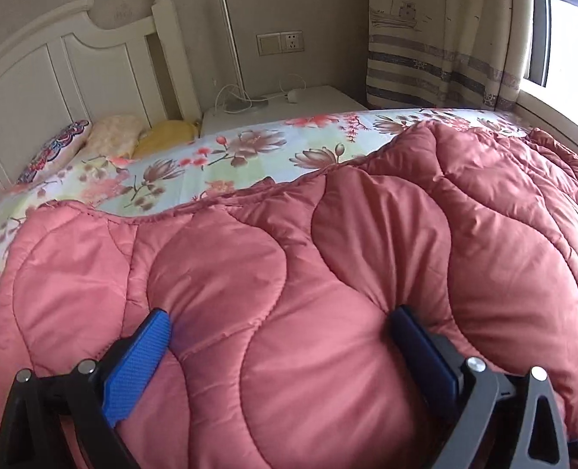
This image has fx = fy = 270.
Pixel (494, 301) appears at a camera distance of eight centimetres.
The distance between the camera and pixel (389, 198) comes out to thirteen centimetres.
In this image, the depth of pixel (107, 326) is roughly ten centimetres.
In camera coordinates, pixel (366, 361) has a depth of nine centimetres.
The direct distance between pixel (107, 326) and pixel (178, 353) works out to four centimetres.
The camera sees pixel (257, 64) at a depth of eighty-one centimetres.
Pixel (252, 312) is at a depth of ten centimetres.
